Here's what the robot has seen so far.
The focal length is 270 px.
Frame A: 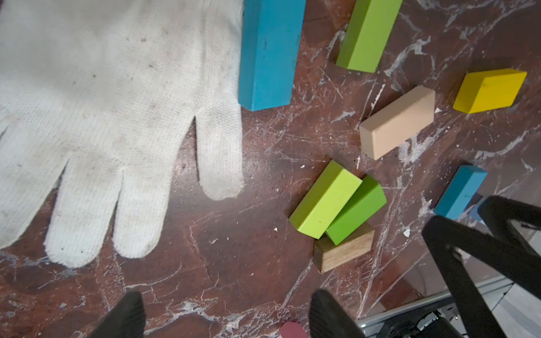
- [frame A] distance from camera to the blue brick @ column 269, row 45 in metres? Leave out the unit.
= 0.140
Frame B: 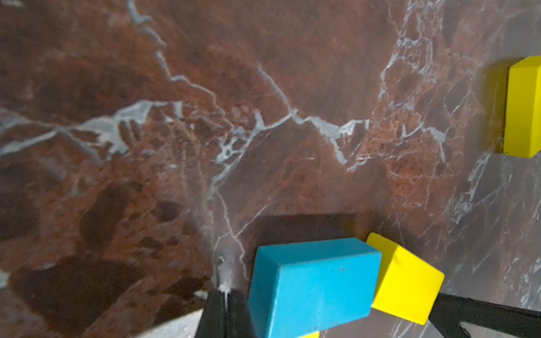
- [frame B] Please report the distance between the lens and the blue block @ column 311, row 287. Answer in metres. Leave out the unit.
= 0.110
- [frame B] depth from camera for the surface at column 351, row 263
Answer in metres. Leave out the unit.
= 0.122
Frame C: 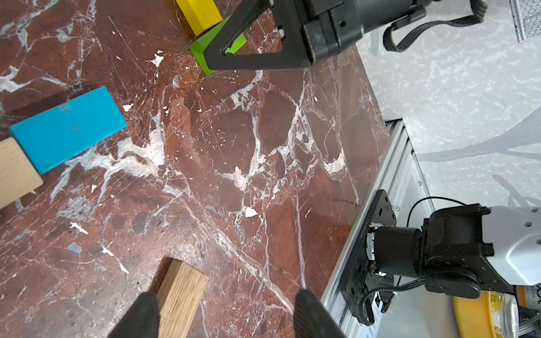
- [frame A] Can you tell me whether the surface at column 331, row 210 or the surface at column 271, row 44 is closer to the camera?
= surface at column 271, row 44
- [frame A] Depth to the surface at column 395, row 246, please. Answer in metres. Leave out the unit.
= 0.363
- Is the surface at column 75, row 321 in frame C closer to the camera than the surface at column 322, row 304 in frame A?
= nope
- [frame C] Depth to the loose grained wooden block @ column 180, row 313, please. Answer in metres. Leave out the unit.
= 0.197
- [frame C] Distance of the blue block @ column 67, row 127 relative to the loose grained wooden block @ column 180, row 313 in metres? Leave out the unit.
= 0.142
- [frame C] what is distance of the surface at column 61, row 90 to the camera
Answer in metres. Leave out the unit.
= 0.158
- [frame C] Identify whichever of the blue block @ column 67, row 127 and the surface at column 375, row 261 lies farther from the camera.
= surface at column 375, row 261
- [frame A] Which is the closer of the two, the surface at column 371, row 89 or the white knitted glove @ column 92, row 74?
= white knitted glove @ column 92, row 74
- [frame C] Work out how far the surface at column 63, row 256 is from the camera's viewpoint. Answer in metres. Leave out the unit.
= 0.155
